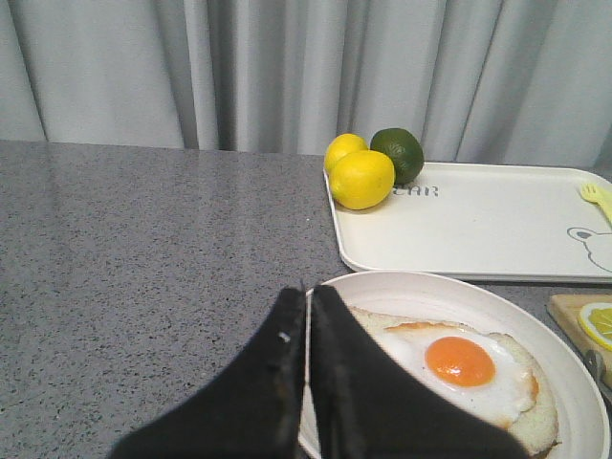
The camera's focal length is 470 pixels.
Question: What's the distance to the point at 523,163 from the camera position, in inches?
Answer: 29.9 in

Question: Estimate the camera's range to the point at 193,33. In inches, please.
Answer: 24.6 in

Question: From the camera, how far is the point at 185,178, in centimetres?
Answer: 59.4 cm

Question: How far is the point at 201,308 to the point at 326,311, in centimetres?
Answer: 28.8 cm

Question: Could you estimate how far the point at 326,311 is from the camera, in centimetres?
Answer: 10.2 cm

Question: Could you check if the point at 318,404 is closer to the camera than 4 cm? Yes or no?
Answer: no

